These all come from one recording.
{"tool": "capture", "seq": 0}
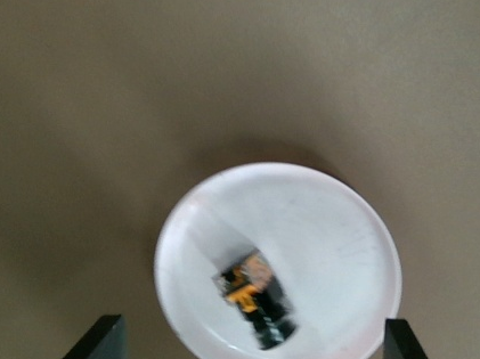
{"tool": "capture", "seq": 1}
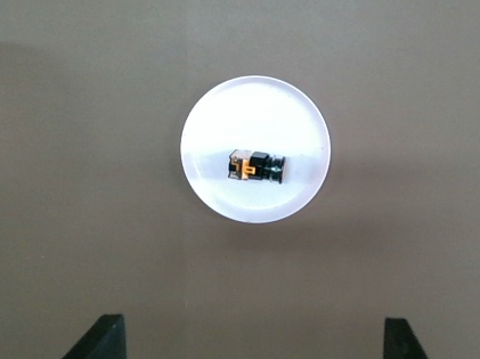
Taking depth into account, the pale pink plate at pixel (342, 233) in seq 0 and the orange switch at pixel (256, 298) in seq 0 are 3.2 inches apart.
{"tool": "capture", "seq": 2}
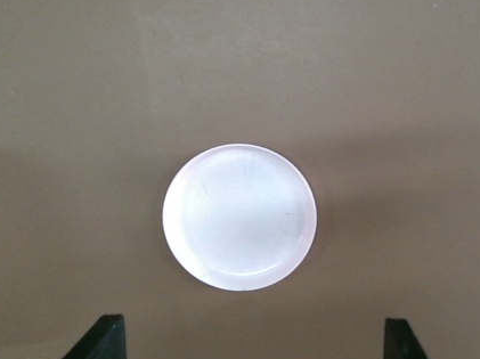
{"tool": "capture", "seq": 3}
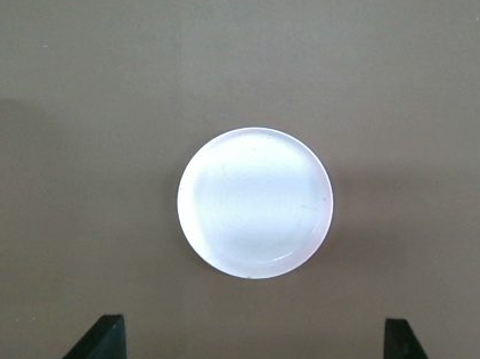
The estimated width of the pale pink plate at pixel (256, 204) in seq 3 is 7.4 inches.
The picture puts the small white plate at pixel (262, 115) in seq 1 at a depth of 21.9 inches.
